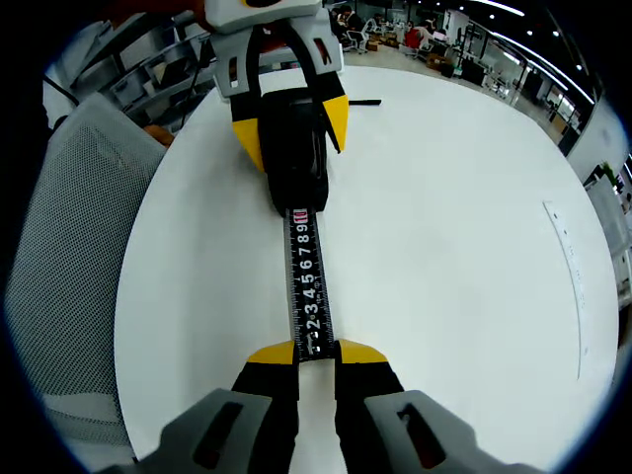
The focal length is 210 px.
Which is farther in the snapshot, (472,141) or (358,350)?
(472,141)

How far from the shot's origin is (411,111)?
25.0 centimetres

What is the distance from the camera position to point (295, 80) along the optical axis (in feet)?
1.039

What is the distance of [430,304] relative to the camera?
0.131 m

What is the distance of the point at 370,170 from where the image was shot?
7.41 inches

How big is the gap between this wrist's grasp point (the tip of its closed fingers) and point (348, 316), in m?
0.022

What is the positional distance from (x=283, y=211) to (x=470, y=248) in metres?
0.163

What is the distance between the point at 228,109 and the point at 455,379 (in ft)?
1.477

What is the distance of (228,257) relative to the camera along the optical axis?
0.505ft

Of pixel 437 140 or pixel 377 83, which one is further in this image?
pixel 377 83

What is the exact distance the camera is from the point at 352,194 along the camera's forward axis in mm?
176

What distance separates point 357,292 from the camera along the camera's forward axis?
5.44 inches

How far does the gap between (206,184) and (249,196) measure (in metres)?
0.060

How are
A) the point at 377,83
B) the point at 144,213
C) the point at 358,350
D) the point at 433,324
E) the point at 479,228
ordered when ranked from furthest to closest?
1. the point at 377,83
2. the point at 144,213
3. the point at 479,228
4. the point at 433,324
5. the point at 358,350

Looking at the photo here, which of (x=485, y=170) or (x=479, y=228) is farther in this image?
(x=485, y=170)

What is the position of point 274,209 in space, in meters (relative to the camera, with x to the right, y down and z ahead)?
(-0.038, -0.029, 0.172)

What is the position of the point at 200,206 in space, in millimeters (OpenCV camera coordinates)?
(-116, -37, 179)

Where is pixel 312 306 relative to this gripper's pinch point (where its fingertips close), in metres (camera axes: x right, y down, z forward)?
(-0.008, -0.023, 0.000)

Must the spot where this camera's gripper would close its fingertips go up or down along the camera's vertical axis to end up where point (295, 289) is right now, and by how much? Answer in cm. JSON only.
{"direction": "up", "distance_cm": 3.3}

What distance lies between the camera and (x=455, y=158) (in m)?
0.200

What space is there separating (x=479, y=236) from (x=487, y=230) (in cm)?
1.6

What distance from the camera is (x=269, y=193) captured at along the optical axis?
0.180 meters

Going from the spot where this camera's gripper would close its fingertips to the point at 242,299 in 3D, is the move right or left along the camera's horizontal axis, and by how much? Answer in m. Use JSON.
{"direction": "left", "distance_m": 0.059}

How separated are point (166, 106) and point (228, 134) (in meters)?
1.825

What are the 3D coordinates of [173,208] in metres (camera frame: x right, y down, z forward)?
(-0.156, -0.038, 0.181)

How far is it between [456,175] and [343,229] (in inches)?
6.01

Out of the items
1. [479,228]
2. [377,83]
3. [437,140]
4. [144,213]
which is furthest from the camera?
[377,83]
